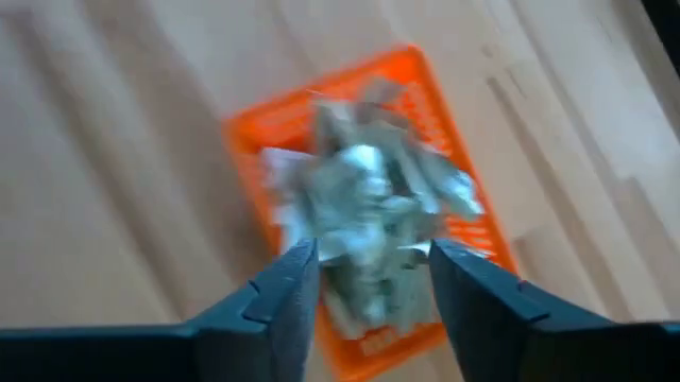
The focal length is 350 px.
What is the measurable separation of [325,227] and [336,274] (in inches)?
1.07

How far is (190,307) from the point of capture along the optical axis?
0.722 feet

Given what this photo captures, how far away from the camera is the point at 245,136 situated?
18.2 centimetres

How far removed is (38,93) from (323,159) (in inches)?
7.36

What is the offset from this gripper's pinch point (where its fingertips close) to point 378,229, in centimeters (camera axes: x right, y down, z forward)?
(0.6, 0.0, 6.1)

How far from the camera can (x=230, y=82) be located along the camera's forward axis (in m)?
0.223

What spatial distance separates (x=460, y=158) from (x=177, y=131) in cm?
17.3

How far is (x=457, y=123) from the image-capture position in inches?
9.38

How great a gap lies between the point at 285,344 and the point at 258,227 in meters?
0.163

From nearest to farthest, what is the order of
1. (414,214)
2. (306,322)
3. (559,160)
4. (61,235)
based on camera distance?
(306,322)
(414,214)
(61,235)
(559,160)

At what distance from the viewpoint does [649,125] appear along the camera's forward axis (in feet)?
0.828

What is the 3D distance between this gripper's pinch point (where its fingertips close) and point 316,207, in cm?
6.8

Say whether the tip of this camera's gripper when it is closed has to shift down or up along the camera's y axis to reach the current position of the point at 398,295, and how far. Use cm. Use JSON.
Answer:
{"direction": "down", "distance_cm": 3.4}

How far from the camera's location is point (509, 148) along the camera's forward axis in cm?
24.2

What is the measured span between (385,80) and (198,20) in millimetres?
131

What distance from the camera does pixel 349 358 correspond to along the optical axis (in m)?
0.178

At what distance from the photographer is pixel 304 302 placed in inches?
3.28

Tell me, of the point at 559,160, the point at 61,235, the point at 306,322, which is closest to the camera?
the point at 306,322

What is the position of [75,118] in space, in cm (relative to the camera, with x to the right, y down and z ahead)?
(-16.9, -4.7, 21.3)

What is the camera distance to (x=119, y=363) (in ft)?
0.118

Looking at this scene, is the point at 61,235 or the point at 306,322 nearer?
the point at 306,322

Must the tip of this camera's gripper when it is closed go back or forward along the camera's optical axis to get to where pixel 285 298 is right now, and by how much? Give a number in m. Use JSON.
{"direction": "back", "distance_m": 0.041}

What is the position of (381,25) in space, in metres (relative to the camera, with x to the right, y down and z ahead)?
(0.024, -0.113, 0.233)

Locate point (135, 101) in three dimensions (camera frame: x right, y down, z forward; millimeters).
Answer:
(-133, -58, 217)

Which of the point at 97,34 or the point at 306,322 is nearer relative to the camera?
the point at 306,322

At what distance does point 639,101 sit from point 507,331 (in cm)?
28.0

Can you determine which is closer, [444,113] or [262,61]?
[444,113]
